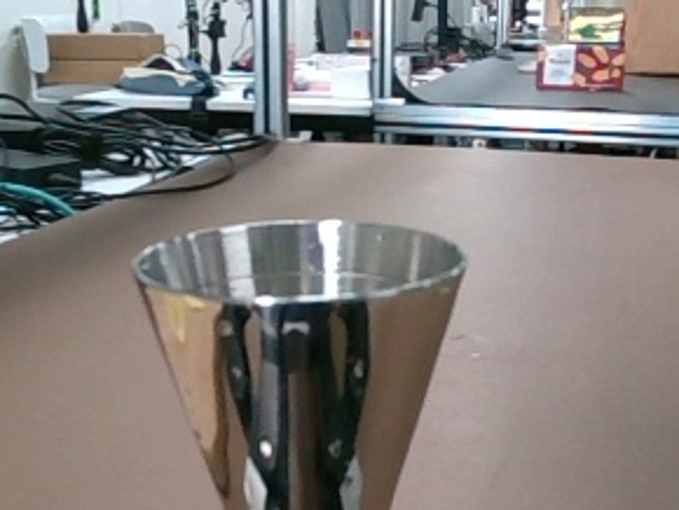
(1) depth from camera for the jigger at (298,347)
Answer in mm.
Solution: roughly 110 mm
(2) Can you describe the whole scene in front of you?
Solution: A shiny metal cone-shaped cup stands close to me on a brown surface. Black cables are tangled on the left, and behind the surface there are metal frame posts and a cluttered work area. A red box with a picture on it sits in the background on the right.
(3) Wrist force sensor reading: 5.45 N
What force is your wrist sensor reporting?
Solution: 5.45 N
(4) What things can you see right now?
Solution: Metal cone-shaped cup, cables, metal frame, red box, cardboard boxes
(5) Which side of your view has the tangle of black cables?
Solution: The tangle of black cables is on the left side.
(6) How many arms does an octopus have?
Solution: Eight
